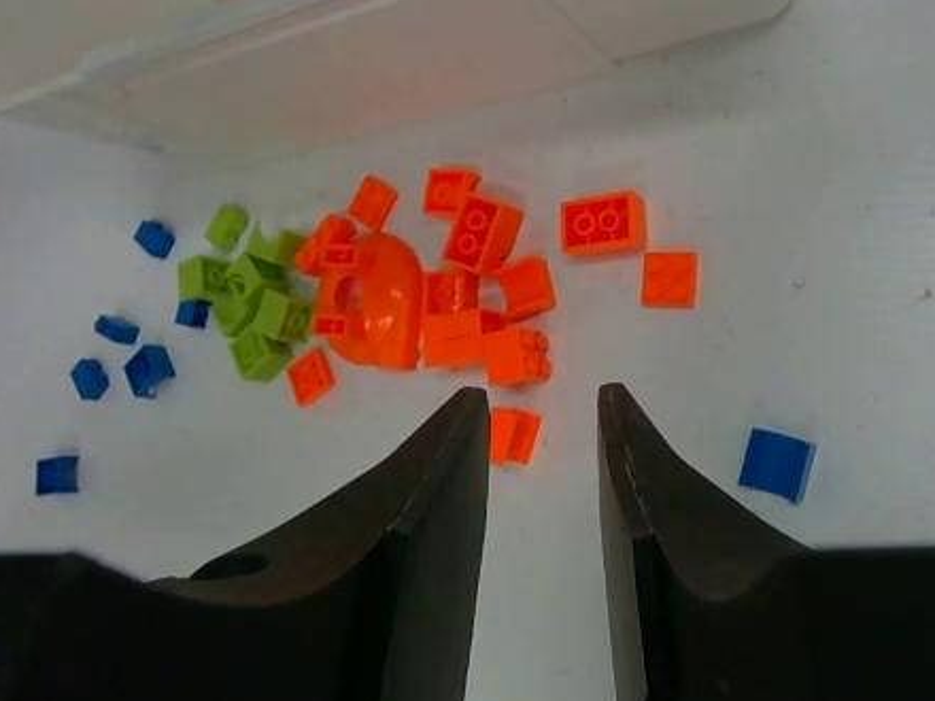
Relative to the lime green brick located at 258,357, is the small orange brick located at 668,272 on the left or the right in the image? right
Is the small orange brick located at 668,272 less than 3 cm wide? yes
